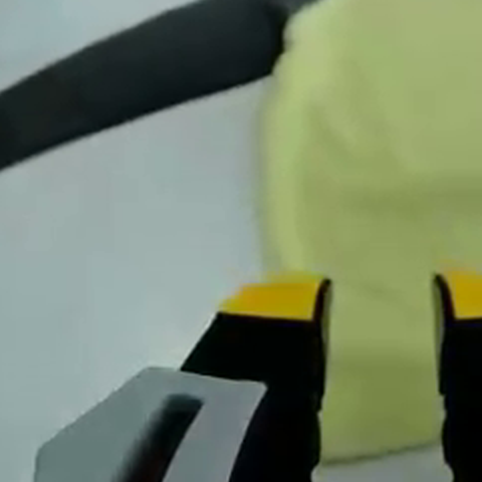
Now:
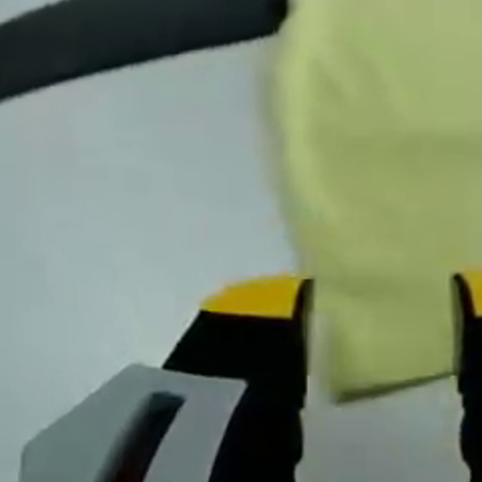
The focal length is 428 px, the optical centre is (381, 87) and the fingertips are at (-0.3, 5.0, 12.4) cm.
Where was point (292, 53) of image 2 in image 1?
[286, 97]
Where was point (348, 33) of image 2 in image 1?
[352, 65]
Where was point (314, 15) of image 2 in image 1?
[312, 50]
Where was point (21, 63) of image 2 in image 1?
[37, 121]
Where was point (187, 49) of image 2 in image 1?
[189, 97]
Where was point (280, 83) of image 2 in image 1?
[271, 132]
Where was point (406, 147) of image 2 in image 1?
[414, 193]
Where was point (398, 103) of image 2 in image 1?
[406, 141]
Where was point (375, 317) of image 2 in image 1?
[365, 387]
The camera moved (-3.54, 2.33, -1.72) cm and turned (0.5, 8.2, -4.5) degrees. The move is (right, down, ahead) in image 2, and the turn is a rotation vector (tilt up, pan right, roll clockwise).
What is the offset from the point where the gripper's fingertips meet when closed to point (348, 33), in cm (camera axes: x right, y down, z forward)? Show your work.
Same point in image 1: (352, 65)
Lens distortion: small
Corrected for the turn = (352, 65) rotated by (-0.5, -8.2, 4.5) degrees = (291, 64)
Parallax in x = 291 - 348 = -57 px
Pixels from centre = 291 - 381 = -90 px
Depth = (focal length · move right - pixels from centre · move ahead) / parallax = (428 · (-3.54) - (-90) · (-1.72)) / (-57) = (-1515.12 - 154.8) / (-57) = -1669.92 / (-57) = 29.3 cm
Right of the camera = (x - centre x) · depth / focal length = (348 - 381) · 29.3 / 428 = -2.3 cm
Down from the camera = (y - centre y) · depth / focal length = (33 - 87) · 29.3 / 428 = -3.7 cm
Offset = (right, down, depth) - fingertips = (-2.3, -3.7, 29.3) - (-0.3, 5.0, 12.4) = (-2.0, -8.7, 16.9) cm
Between the fingers? no
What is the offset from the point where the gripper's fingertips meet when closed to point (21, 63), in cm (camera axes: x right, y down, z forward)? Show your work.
Same point in image 1: (37, 121)
Lens distortion: too large to triangulate
Estimated depth ≈ 20.8 cm
Right of the camera ≈ -23.9 cm
Down from the camera ≈ -1.6 cm
Offset = (right, down, depth) - fingertips = (-23.9, -1.6, 20.8) - (-0.3, 5.0, 12.4) = (-23.6, -6.6, 8.4) cm
Between the fingers? no
